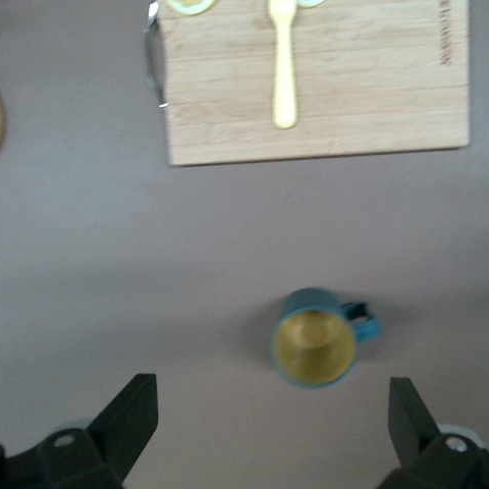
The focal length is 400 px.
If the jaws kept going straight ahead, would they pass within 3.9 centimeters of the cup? no
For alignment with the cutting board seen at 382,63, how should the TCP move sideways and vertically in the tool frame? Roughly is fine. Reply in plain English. Aligning the claw with the cutting board seen at 382,63 in the tool frame takes 10 centimeters right and 24 centimeters up.
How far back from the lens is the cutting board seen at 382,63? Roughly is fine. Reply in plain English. The estimated depth of the cutting board seen at 382,63 from the camera is 42 centimeters.
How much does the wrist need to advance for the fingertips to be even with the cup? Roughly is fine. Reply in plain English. Ignoring sideways offset, the cup is ahead of the fingertips along the gripper's pointing direction by 28 centimeters.
